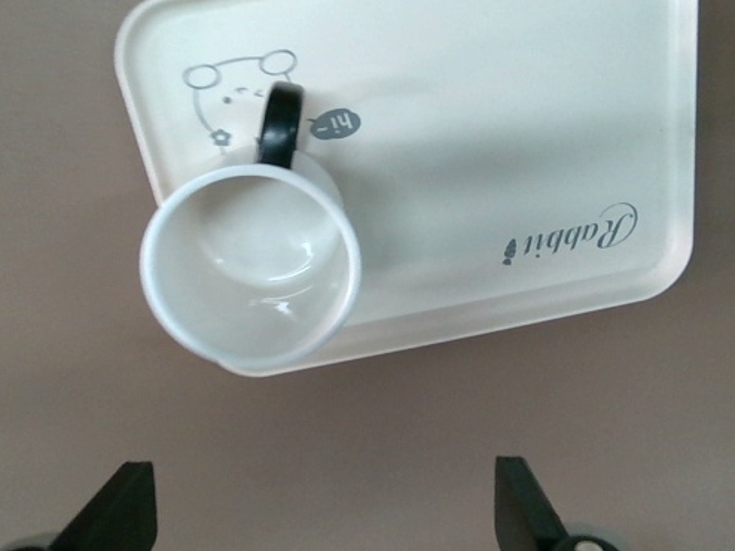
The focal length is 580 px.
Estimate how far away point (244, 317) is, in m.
0.312
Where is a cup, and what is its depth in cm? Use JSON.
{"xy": [249, 261], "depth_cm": 34.0}
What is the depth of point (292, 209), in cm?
33.2
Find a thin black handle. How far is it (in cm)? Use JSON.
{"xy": [286, 99], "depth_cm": 25.0}
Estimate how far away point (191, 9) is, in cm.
29.3
